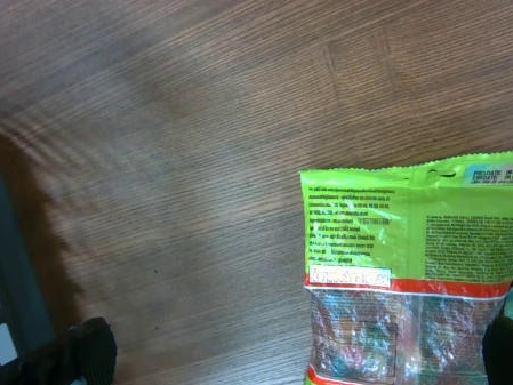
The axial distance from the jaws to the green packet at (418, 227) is 12.1cm.
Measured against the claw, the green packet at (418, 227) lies right.
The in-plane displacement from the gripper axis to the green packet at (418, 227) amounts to 7.0cm to the right and 3.6cm down.
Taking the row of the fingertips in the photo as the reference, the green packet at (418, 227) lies above it.
